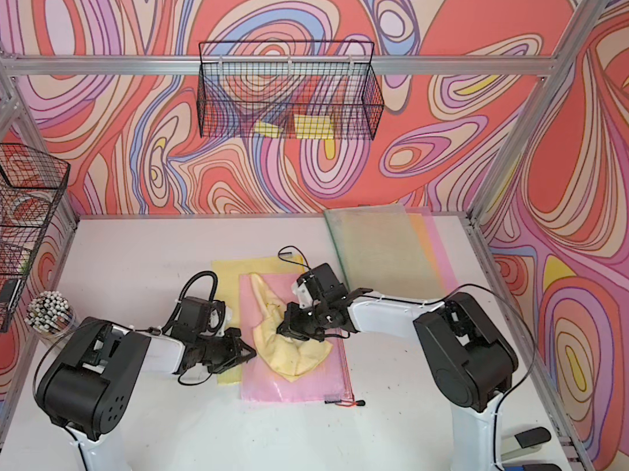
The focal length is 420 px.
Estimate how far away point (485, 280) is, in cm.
109.3
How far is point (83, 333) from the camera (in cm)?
54.3
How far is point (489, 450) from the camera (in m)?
0.60
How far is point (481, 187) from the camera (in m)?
1.21
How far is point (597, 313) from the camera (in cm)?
82.1
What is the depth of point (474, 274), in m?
1.11
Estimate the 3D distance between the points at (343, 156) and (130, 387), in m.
0.83
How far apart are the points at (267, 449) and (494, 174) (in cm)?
92.1
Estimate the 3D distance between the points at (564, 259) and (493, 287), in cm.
20.8
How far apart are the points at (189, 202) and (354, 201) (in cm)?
47.8
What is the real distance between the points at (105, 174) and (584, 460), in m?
1.29
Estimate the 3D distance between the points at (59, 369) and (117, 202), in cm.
79.3
